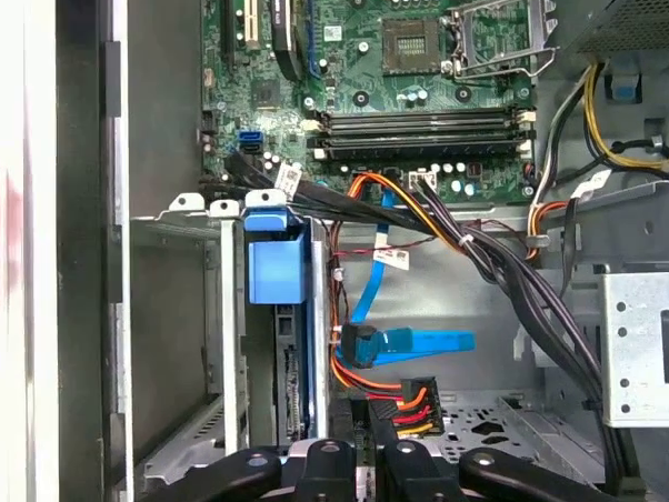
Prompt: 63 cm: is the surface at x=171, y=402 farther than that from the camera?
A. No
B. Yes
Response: A.

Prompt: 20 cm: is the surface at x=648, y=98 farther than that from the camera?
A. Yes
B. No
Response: A.

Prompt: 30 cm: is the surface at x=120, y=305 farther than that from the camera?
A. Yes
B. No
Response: B.

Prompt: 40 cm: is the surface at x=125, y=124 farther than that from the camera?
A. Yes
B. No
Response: B.

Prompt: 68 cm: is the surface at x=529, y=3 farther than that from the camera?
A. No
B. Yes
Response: A.

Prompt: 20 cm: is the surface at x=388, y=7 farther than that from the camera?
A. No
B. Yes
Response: B.

